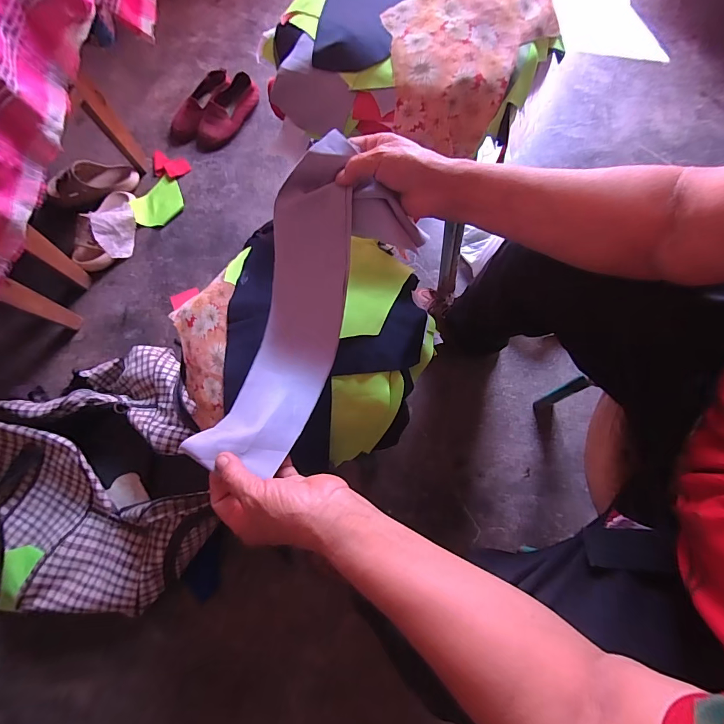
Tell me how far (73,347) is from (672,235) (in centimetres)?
103.6

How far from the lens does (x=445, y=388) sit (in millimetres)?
765

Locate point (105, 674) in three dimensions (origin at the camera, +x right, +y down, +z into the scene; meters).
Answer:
(-0.424, 0.517, 0.628)

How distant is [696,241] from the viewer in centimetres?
28.9

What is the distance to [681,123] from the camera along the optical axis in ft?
3.161

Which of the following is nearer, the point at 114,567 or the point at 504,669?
the point at 504,669

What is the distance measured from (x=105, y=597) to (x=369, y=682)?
0.457 meters

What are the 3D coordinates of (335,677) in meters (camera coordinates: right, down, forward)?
(-0.044, 0.524, 0.630)

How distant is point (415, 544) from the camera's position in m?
0.287

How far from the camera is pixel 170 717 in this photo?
600 mm

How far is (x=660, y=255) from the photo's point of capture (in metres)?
0.315

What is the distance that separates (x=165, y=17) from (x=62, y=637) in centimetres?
162.7

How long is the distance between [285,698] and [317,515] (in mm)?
553

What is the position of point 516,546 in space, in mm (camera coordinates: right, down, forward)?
(278, 330, 682)

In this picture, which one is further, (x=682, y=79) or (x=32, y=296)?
(x=682, y=79)

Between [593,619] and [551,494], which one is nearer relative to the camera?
[593,619]

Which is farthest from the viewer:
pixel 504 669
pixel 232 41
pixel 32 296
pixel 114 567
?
pixel 232 41

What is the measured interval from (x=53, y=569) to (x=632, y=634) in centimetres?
81.5

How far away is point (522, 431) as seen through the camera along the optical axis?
2.452 feet

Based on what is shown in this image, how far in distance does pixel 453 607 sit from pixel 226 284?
450mm

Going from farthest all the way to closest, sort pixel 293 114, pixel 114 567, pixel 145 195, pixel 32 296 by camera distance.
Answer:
pixel 145 195, pixel 32 296, pixel 114 567, pixel 293 114

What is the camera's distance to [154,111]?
1.059 m

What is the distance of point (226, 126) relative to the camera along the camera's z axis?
0.993m
